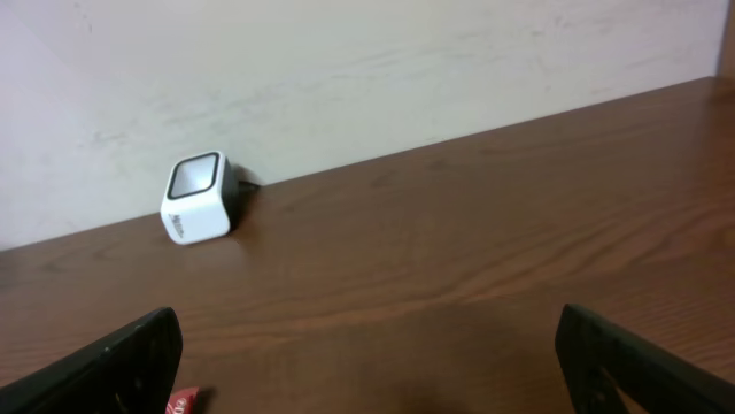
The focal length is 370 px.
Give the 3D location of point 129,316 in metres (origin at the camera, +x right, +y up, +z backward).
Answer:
(-0.262, -0.124, -0.412)

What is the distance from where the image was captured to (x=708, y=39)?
0.531 m

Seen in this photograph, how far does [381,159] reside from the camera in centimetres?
59.6

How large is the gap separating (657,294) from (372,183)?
0.346 metres

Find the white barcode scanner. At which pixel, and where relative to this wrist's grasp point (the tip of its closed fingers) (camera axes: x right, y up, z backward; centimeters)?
(198, 198), offset (-21.6, 4.4, -38.9)

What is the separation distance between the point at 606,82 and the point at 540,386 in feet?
1.658

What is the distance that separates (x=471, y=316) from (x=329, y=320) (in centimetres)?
12.3

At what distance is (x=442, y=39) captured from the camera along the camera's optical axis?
51.8 cm

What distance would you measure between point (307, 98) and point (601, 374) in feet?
1.731

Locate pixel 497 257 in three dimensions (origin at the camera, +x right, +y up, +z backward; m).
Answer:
(0.125, -0.048, -0.347)

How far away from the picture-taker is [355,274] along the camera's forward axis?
1.236 ft

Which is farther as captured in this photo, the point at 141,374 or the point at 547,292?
the point at 547,292

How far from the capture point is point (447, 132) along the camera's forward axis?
586mm

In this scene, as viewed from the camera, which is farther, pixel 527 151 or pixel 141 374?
pixel 527 151

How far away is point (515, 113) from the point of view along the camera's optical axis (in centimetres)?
57.4

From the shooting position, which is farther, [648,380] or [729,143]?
[729,143]

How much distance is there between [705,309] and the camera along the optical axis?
254 millimetres

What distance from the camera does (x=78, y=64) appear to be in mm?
518
